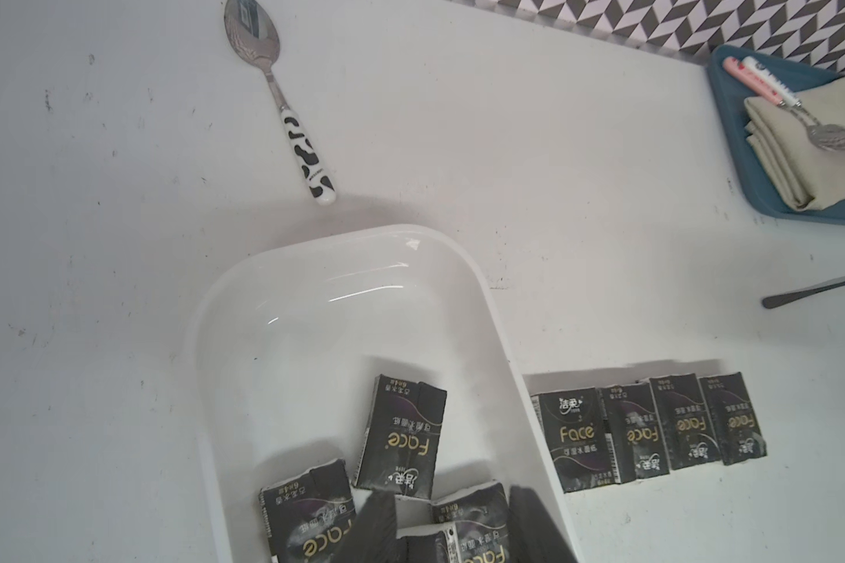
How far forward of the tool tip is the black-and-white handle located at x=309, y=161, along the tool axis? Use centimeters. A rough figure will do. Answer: 24cm
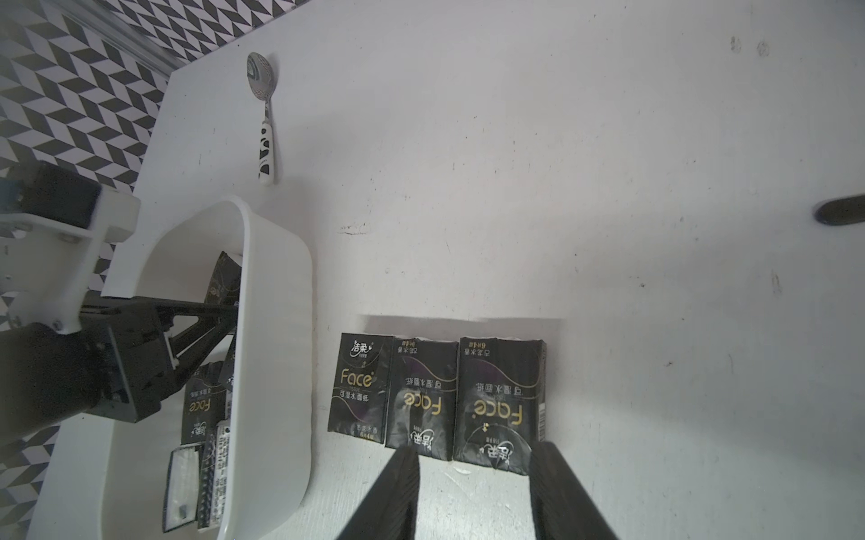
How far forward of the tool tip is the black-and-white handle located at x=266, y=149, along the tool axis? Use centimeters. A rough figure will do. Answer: 28cm
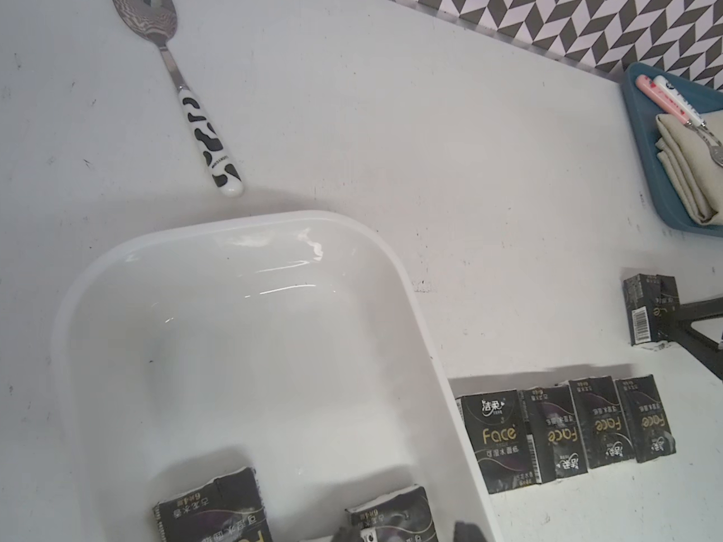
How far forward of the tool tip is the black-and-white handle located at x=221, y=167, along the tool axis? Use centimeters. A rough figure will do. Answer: 22cm
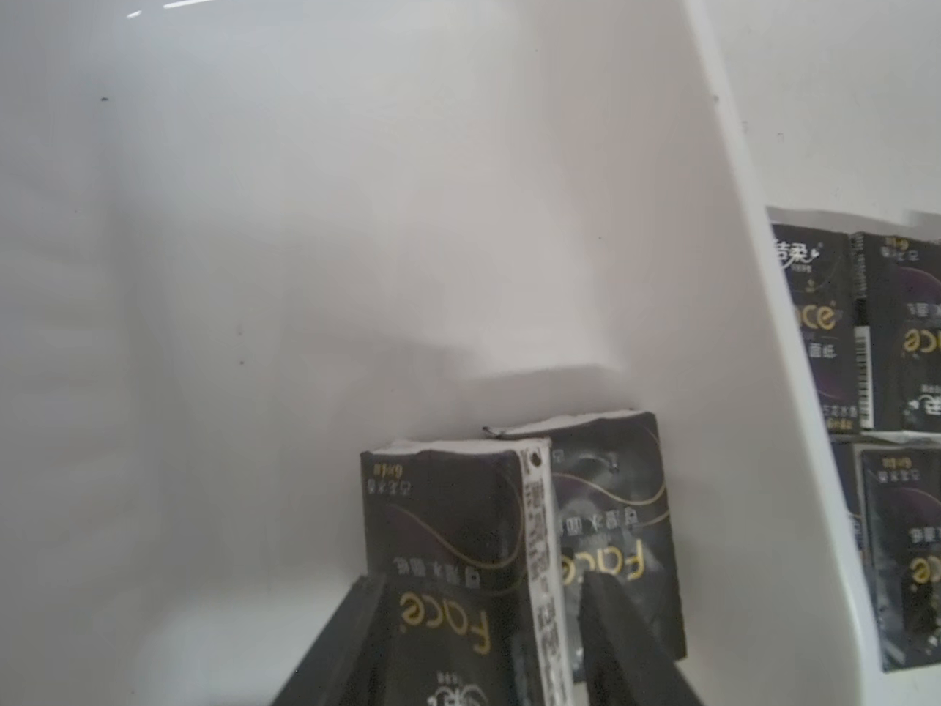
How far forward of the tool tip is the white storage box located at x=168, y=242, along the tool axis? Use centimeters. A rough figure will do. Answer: 7cm
